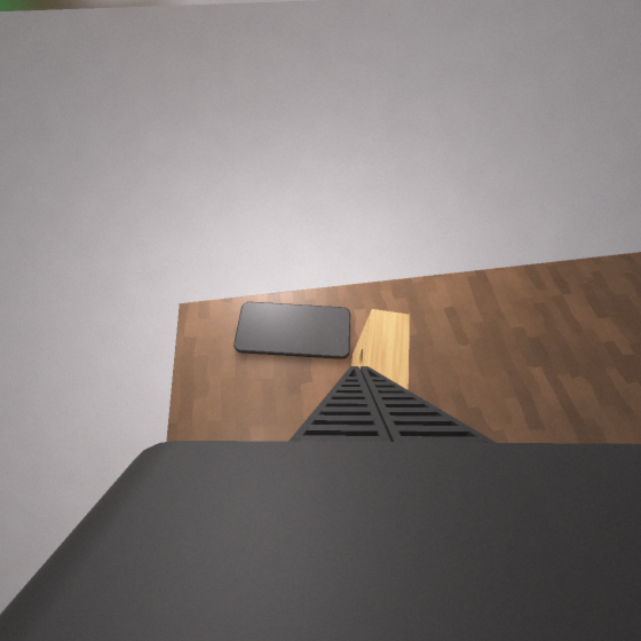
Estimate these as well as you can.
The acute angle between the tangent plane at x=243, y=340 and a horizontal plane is 0 deg.
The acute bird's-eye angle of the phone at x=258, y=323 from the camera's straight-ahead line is 88 deg.
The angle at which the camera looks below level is 66 deg.
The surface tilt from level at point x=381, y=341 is 0 deg.
